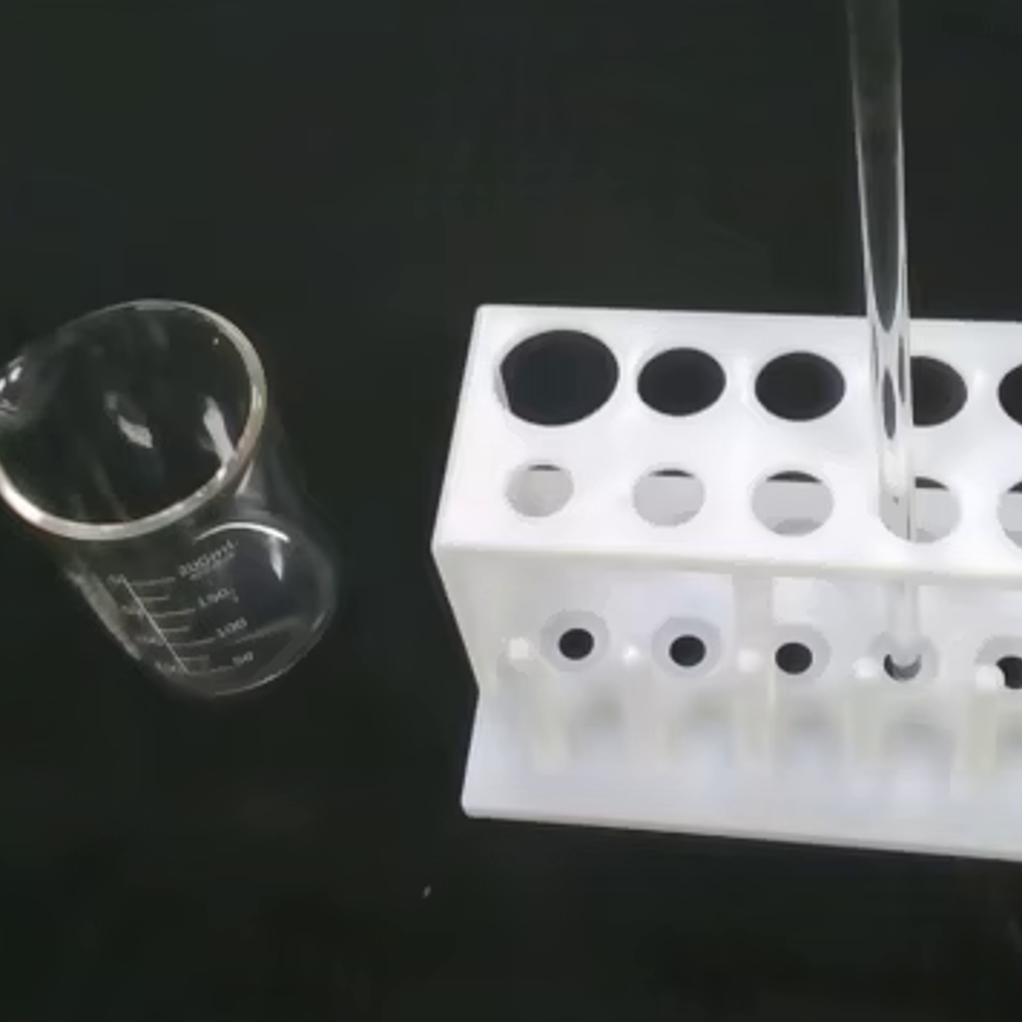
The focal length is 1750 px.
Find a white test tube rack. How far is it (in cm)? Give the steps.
Location: (693, 673)
Endpoints: (948, 850), (968, 322)
Size in the image = sqrt((968 - 948)^2 + (850 - 322)^2) = 528 px
Real size: about 13.1 cm
Depth = focal length * real size / size in the image = 1750 * 13.1 / 528 = 43.4 cm
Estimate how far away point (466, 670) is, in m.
0.48
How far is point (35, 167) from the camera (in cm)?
60.3
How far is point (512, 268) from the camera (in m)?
0.56
